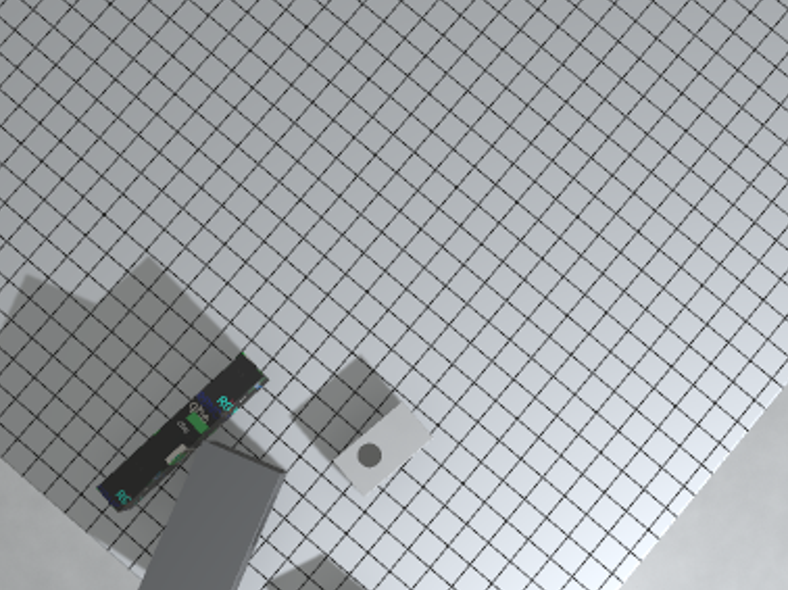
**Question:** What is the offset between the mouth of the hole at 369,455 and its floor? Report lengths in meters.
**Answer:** 0.014

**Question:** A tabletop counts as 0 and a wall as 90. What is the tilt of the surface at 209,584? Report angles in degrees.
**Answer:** 0

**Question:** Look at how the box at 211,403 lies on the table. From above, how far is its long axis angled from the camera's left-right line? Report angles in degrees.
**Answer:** 43

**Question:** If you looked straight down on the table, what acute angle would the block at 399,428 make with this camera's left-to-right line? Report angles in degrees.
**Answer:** 41

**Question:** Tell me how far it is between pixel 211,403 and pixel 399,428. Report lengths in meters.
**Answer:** 0.167

